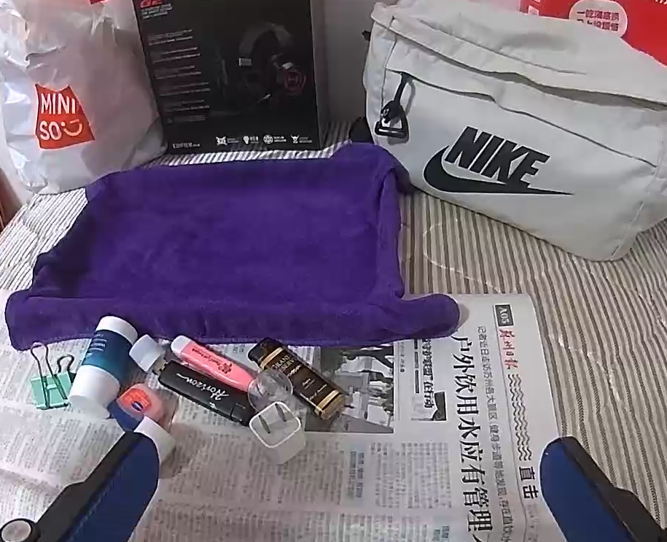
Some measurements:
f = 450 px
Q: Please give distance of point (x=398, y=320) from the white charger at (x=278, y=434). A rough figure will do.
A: As the crow flies, point (x=398, y=320) to the white charger at (x=278, y=434) is 114 mm.
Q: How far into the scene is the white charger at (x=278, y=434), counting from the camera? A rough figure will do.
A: In camera coordinates, the white charger at (x=278, y=434) has a depth of 263 mm.
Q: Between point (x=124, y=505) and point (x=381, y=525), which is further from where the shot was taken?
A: As for point (x=381, y=525) and point (x=124, y=505), the farther away is point (x=381, y=525).
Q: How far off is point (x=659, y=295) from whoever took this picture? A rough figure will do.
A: The estimated depth of point (x=659, y=295) from the camera is 353 mm.
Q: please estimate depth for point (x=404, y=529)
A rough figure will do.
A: In camera coordinates, point (x=404, y=529) has a depth of 231 mm.
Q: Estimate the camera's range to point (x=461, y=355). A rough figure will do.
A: The distance from the camera to point (x=461, y=355) is 320 mm.
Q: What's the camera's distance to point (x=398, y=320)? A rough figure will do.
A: Relative to the camera, point (x=398, y=320) sits at a depth of 311 mm.
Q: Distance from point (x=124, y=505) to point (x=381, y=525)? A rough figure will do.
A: A string stretched from point (x=381, y=525) to point (x=124, y=505) would measure 196 mm.
